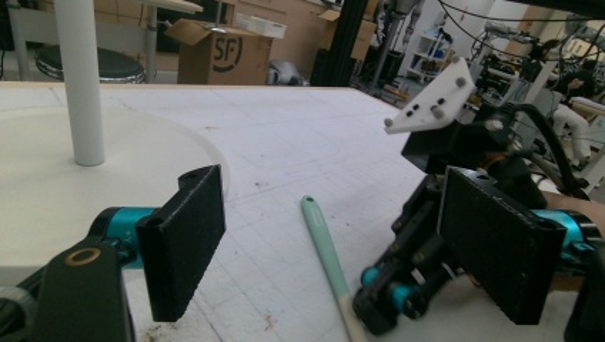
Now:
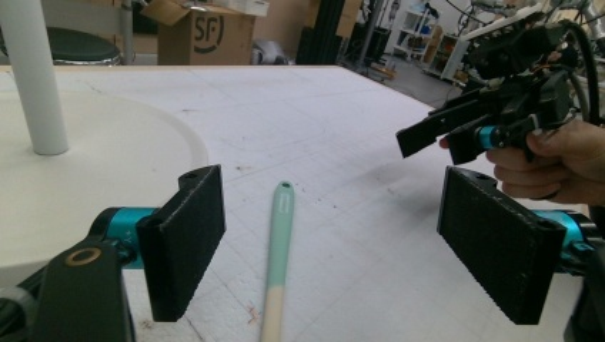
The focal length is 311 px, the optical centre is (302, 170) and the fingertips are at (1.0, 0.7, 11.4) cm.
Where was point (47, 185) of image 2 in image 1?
[86, 194]
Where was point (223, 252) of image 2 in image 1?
[242, 262]
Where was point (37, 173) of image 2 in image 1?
[77, 182]
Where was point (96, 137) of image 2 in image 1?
[128, 150]
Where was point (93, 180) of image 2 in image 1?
[126, 190]
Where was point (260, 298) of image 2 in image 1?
[276, 307]
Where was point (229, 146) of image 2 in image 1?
[248, 163]
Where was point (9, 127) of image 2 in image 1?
[48, 140]
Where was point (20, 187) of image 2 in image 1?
[63, 194]
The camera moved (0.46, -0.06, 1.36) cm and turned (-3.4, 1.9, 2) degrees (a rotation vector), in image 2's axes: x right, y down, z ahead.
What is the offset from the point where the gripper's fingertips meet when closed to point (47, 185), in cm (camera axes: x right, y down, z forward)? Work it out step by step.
Same point in image 1: (86, 194)
Lens distortion: small
Corrected for the turn = (86, 194) rotated by (3.4, -1.9, -2) degrees = (72, 184)
Disparity in x = 72 − 47 = 25 px
Pixels from centre = 72 − 302 = -230 px
Depth = (focal length × move right − pixels from centre × move ahead) / disparity = (311 × 0.46 − (-230) × 1.36) / 25 = (143.06 − (-312.8)) / 25 = 455.86 / 25 = 18.2 cm
Right of the camera ≈ -15.1 cm
Down from the camera ≈ 0.9 cm
Offset = (right, down, depth) − fingertips = (-15.1, 0.9, 18.2) − (1.0, 0.7, 11.4) = (-16.1, 0.2, 6.8) cm
If I closed now, would that point be between the fingertips? no
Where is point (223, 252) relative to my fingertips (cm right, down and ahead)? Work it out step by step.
Same point in image 1: (242, 262)
Lens distortion: small
Corrected for the turn = (242, 262) rotated by (3.4, -1.9, -2) degrees = (235, 245)
Disparity in x = 235 − 223 = 12 px
Pixels from centre = 235 − 302 = -67 px
Depth = (focal length × move right − pixels from centre × move ahead) / disparity = (311 × 0.46 − (-67) × 1.36) / 12 = (143.06 − (-91.12)) / 12 = 234.18 / 12 = 19.5 cm
Right of the camera = (x − centre x) × depth / focal length = (223 − 302) × 19.5 / 311 = -5.0 cm
Down from the camera = (y − centre y) × depth / focal length = (252 − 170) × 19.5 / 311 = 5.1 cm
Offset = (right, down, depth) − fingertips = (-5.0, 5.1, 19.5) − (1.0, 0.7, 11.4) = (-6.0, 4.4, 8.1) cm
If I closed now, would that point be between the fingertips? no
